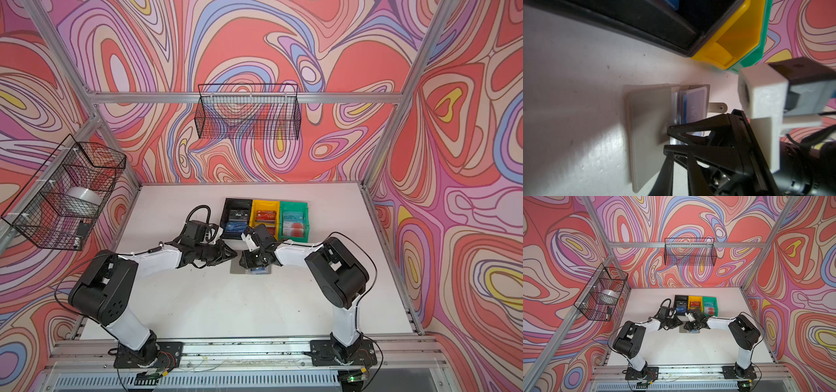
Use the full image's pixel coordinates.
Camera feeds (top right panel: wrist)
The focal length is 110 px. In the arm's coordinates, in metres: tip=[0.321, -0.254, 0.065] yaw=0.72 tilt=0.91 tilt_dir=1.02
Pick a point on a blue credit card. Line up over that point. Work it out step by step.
Blue credit card: at (693, 108)
Where the gripper would land: (644, 137)
Gap right in the image ≈ 0.084 m
Gap up in the image ≈ 0.012 m
Image right, in the arm's axes = (cos(yaw), sin(yaw)) = (cos(0.72), sin(0.72)) = (0.752, 0.659)
Image up, in the arm's axes = (-sin(yaw), cos(yaw)) = (-0.659, 0.752)
Move = gap right * image right + gap up * image up = 0.084 * (0.752, 0.659) + 0.012 * (-0.659, 0.752) = (0.055, 0.064) m
New position = tip + move = (0.321, -0.254) + (0.055, 0.064) = (0.376, -0.190) m
Distance to move = sqrt(0.055^2 + 0.064^2) = 0.084 m
Lined up before moving (within 0.02 m)? 0.084 >= 0.02, so no
